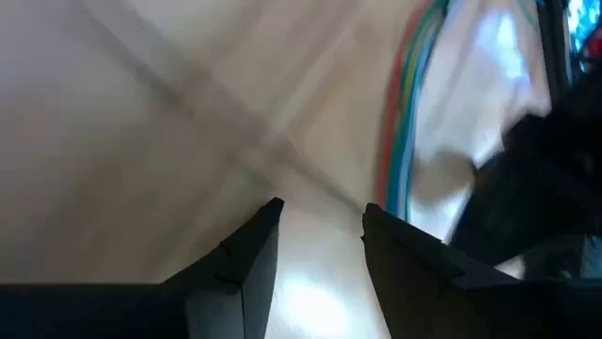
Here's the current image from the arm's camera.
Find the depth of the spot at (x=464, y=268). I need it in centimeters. 6.2
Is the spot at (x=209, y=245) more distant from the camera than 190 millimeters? No.
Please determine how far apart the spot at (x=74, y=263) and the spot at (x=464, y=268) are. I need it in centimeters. 11.6
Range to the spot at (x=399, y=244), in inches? 3.0
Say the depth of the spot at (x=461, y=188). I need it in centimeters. 20.0
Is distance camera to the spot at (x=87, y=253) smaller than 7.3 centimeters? No.
